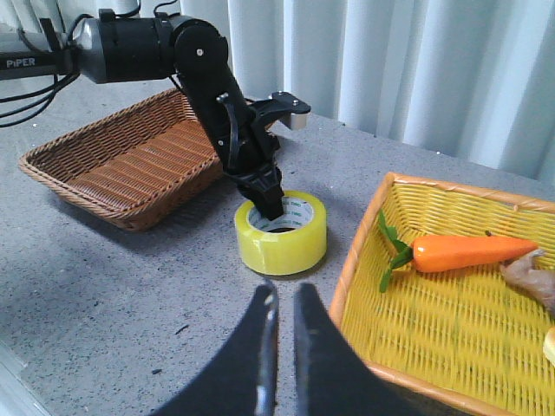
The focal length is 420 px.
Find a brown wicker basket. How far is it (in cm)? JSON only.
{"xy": [137, 162], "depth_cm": 69.0}
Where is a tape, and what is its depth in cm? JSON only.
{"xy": [282, 246], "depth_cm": 46.8}
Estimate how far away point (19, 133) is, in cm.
79.8
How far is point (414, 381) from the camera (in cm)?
31.8
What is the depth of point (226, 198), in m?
0.623
